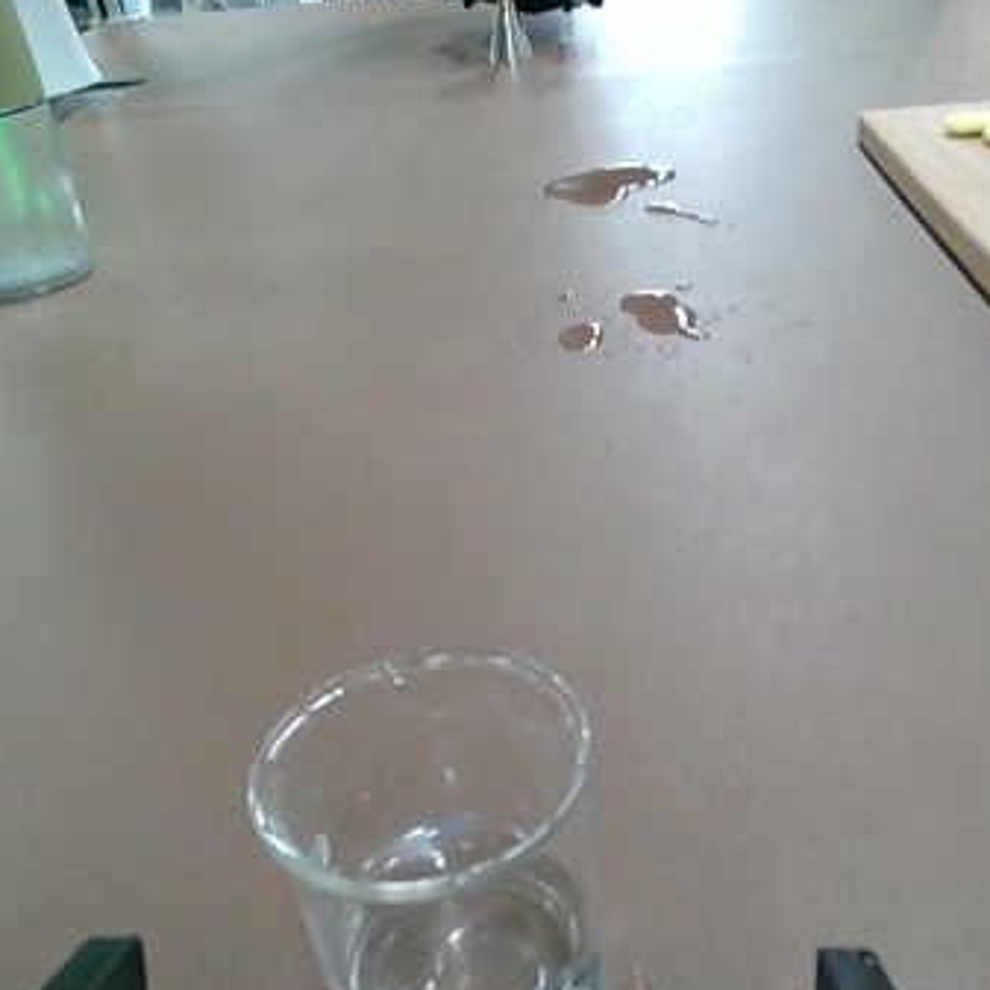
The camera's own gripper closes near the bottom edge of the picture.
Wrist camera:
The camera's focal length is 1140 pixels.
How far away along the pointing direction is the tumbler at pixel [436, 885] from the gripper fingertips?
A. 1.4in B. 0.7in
B. 0.7in
